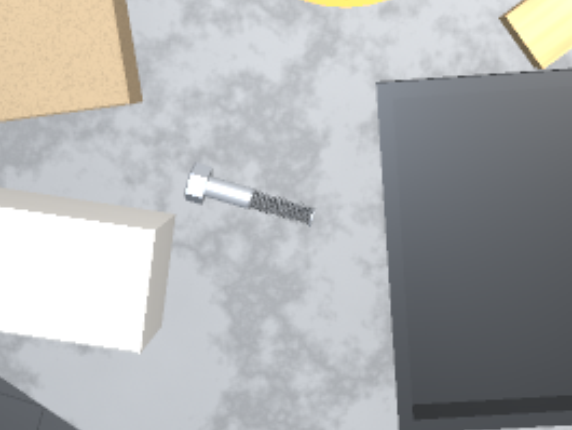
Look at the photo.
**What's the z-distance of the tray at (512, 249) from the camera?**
38.8 cm

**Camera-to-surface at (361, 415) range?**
40.5 cm

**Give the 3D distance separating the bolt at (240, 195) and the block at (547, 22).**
12.3 cm

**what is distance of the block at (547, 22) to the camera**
35.6 cm

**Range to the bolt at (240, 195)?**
38.6 cm

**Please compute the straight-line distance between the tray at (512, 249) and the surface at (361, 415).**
8.5 cm

